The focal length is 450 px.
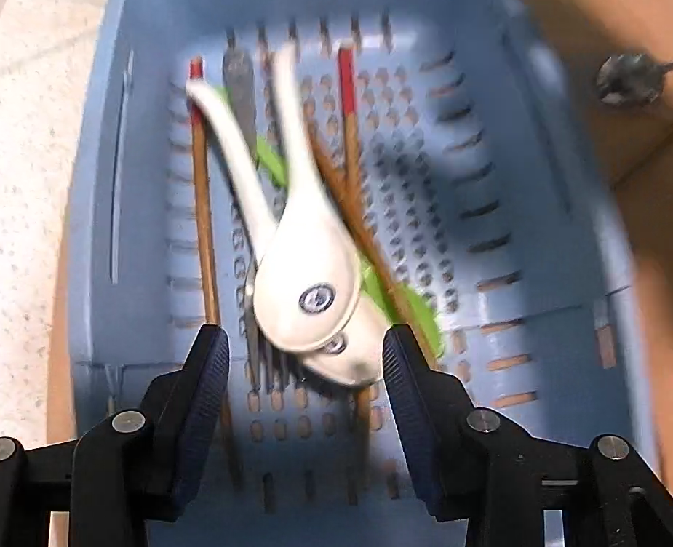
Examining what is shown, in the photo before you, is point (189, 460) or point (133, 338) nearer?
point (189, 460)

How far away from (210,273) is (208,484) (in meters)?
0.098

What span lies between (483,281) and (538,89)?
8.9 cm

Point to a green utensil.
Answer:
[417, 313]

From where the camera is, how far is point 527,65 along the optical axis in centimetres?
15.1

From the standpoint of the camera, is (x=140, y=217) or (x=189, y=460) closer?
(x=189, y=460)

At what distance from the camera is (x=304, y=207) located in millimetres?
184

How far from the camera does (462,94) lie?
8.45 inches

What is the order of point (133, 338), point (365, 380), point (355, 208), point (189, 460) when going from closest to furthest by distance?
point (189, 460)
point (133, 338)
point (365, 380)
point (355, 208)

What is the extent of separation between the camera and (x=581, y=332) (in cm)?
14.5

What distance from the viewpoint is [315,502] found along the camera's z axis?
0.177 metres

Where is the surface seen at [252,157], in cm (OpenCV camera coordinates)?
(-4.1, -5.7, 21.2)

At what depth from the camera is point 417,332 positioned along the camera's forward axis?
0.187 meters

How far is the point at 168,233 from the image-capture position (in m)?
0.192

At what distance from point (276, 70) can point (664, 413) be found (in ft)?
0.845

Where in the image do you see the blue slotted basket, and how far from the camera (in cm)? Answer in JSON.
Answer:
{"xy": [140, 145], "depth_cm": 17.1}

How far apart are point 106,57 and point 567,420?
235 mm

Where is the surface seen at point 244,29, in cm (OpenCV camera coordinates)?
(-5.0, -13.5, 21.8)

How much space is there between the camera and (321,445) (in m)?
0.186

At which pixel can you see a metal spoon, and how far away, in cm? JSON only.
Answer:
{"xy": [635, 76], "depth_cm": 19.6}
